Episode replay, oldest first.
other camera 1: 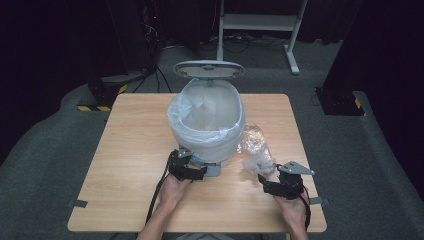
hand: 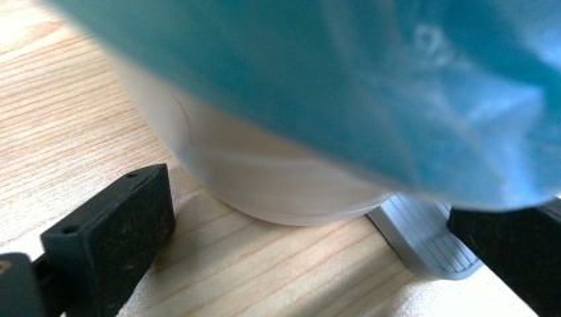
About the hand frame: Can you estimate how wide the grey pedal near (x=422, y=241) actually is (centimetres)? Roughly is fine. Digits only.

2

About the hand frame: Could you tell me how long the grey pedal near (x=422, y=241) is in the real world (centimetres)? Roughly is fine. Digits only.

3

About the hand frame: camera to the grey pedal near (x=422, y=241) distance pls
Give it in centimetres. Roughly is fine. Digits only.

8

